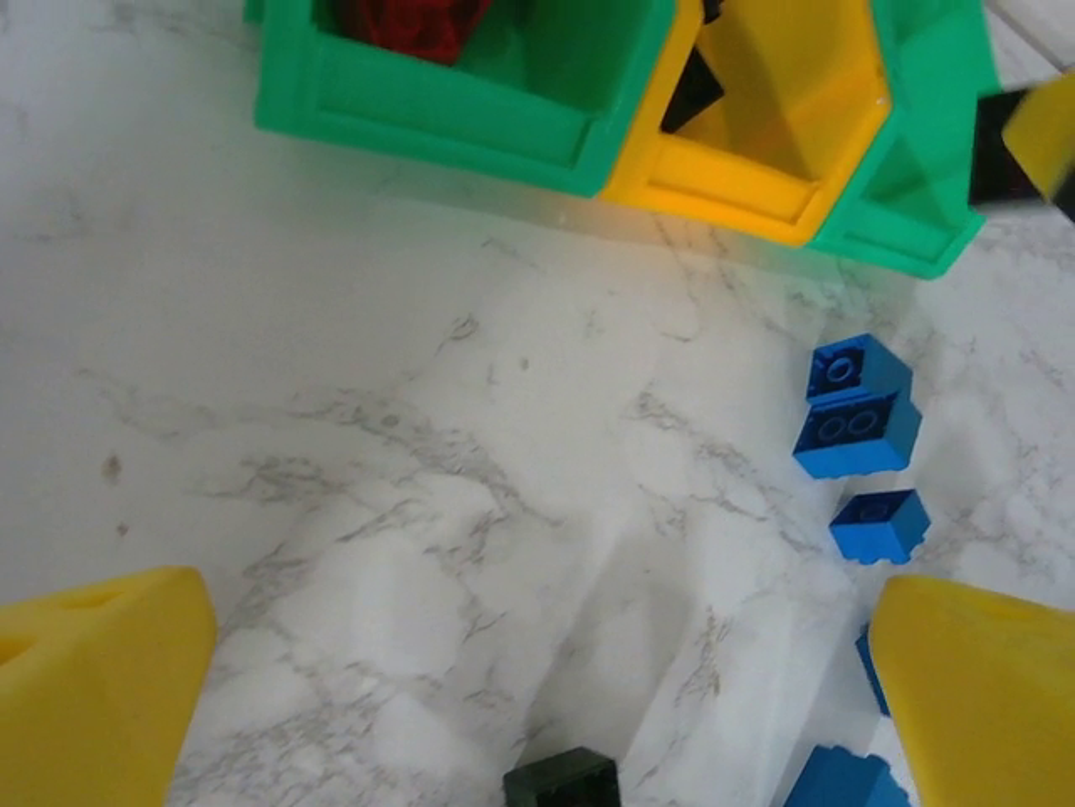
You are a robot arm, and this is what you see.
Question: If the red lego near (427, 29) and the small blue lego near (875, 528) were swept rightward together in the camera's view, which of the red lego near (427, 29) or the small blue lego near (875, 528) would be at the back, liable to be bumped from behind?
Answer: the red lego

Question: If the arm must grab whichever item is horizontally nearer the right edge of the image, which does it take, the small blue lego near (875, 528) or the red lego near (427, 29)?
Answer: the small blue lego

